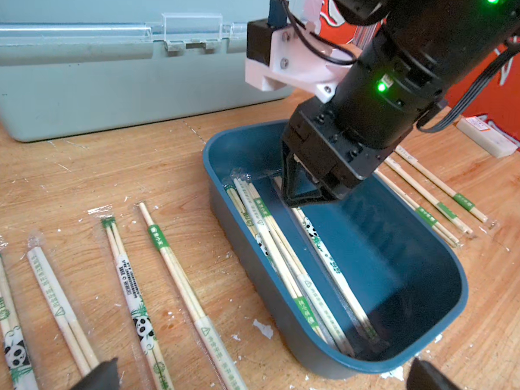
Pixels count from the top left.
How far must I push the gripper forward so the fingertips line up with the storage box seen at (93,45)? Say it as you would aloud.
Twenty-five centimetres
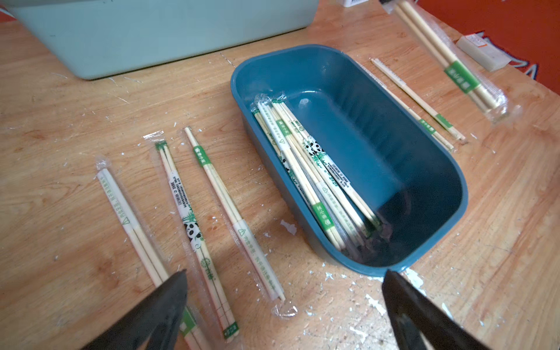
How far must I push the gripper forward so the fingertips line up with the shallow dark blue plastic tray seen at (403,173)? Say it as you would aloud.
Fifteen centimetres
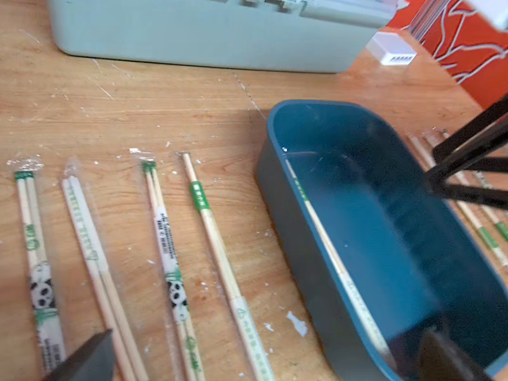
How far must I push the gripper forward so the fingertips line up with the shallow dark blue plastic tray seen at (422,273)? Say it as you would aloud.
Eighteen centimetres
